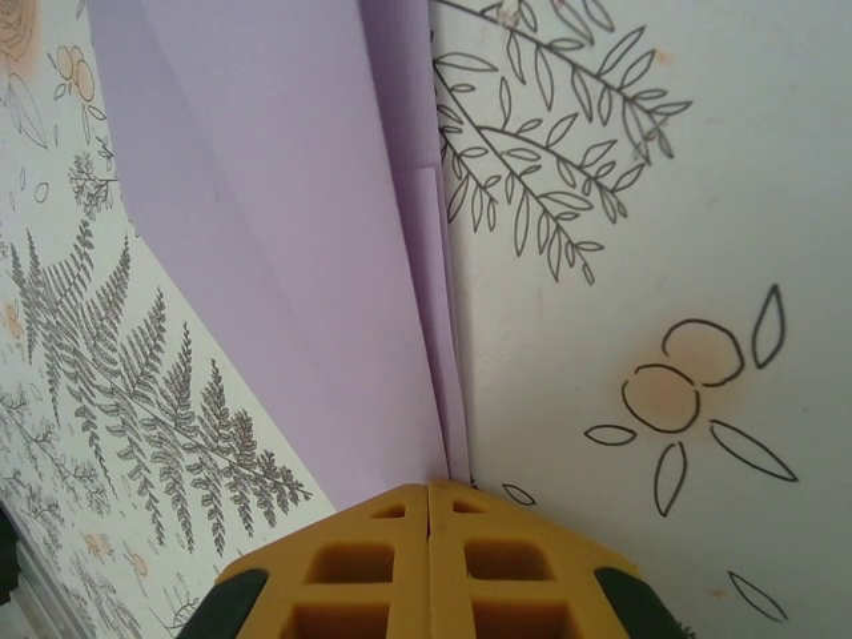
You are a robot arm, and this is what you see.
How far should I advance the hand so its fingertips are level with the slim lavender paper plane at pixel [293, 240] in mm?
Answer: 26
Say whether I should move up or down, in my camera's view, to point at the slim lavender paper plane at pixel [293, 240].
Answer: up
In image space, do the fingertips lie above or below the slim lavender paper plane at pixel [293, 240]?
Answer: Below.
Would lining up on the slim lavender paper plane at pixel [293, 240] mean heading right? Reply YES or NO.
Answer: NO.
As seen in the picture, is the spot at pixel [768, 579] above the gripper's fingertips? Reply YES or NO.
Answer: NO.
